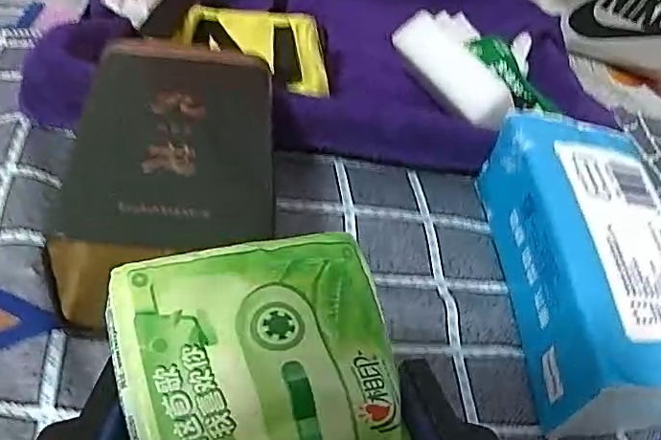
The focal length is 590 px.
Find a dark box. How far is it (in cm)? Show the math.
Location: (172, 171)
Endpoints: (59, 187), (274, 180)
Span in pixels = √((274 - 59)² + (187 - 180)²) = 215 px
True span ≈ 7.8 cm
Distance from the camera = focal length × true span / span in pixels = 590 × 7.8 / 215 = 21.4 cm
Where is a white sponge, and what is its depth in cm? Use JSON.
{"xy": [441, 71], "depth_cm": 32.1}
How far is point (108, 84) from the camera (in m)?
0.237
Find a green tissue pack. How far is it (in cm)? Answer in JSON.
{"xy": [268, 420], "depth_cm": 9.7}
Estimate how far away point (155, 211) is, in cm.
19.4
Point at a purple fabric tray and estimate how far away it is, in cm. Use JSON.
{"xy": [374, 56], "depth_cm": 39.2}
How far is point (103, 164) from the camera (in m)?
0.206
